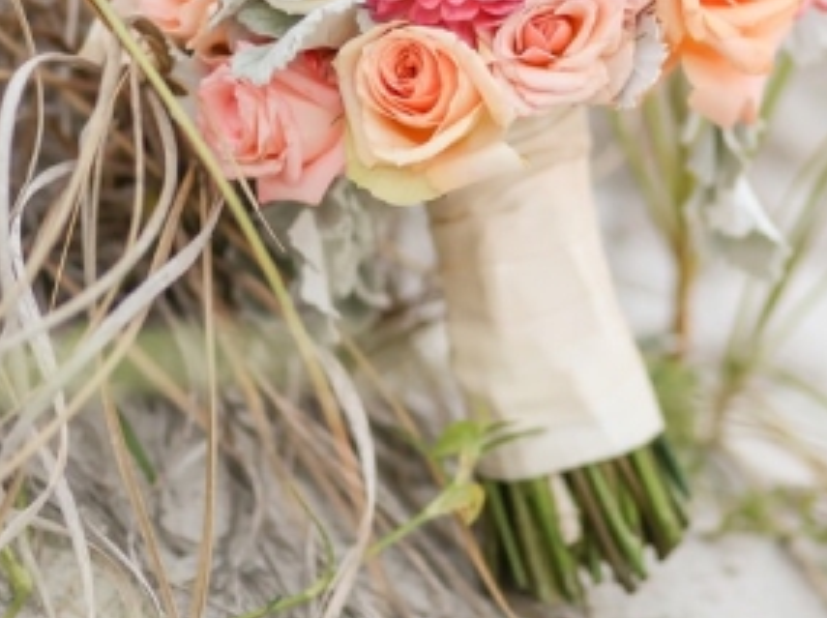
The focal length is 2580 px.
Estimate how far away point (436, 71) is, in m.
0.81
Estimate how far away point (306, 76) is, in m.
0.83
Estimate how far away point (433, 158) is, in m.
0.82
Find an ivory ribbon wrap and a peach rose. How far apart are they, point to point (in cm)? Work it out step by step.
Ivory ribbon wrap: pixel (541, 309), depth ≈ 89.4 cm
Peach rose: pixel (735, 1), depth ≈ 82.8 cm
Gap across the image ≈ 12.1 cm
Depth gap = 89.4 − 82.8 = 6.6 cm
Straight-line distance = √(gap across the image² + depth gap²) = √(12.1² + 6.6²) = 13.8 cm
